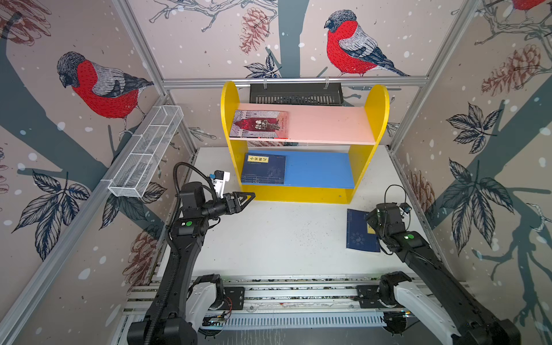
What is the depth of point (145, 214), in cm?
85.5
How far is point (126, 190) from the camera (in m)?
0.686
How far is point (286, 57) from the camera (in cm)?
89.7
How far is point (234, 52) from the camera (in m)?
0.875
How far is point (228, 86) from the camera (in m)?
0.661
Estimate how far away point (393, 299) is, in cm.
64.9
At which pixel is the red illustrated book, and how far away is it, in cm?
(246, 123), 73.3 cm
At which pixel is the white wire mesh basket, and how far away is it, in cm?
(136, 174), 72.2 cm
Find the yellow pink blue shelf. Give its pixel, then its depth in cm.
(327, 148), 121.4 cm
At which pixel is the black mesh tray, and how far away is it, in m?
(275, 94), 0.974 m
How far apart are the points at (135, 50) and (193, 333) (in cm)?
95.8
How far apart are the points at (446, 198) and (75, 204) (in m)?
1.273
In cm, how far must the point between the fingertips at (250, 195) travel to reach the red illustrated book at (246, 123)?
25.3
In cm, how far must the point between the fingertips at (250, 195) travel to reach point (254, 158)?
24.7
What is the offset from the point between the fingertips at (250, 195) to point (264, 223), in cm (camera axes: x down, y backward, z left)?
15.2, -19.5, -3.3
